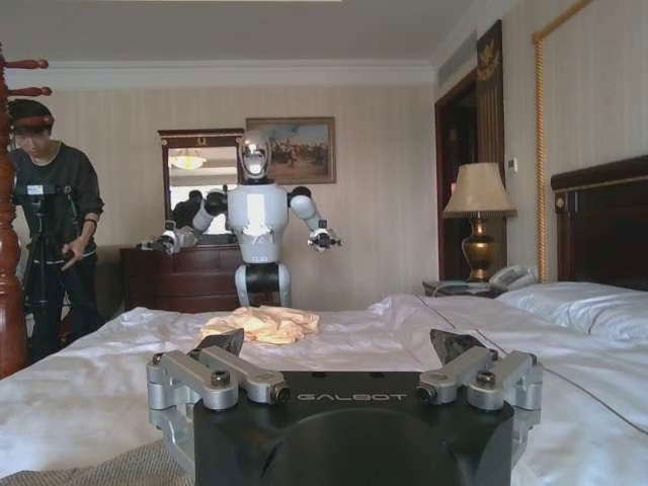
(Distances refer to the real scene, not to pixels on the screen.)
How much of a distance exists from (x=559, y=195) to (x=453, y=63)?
1.864 metres

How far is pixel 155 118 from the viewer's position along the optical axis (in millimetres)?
3557

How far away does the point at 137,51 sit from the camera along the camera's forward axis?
10.710ft

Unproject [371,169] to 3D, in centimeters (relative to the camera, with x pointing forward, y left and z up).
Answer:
(371.8, -48.4, 71.7)

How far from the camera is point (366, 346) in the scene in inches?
46.53

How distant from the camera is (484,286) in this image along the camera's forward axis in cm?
225.9

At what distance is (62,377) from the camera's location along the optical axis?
95.8 cm

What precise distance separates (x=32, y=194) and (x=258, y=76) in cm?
228.1

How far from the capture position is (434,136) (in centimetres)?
374.5

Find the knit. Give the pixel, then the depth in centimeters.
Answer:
[122,469], 50.8 centimeters

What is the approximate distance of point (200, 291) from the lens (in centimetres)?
315.6

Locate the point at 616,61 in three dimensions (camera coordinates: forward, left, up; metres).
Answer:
(1.677, -1.266, 0.790)

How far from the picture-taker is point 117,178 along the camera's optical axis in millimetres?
3548

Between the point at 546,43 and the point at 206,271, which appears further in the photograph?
the point at 206,271

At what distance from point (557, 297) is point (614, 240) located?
1.348 ft

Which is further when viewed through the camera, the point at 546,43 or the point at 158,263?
the point at 158,263

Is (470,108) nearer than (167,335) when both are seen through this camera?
No

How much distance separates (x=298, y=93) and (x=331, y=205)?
107.2 cm
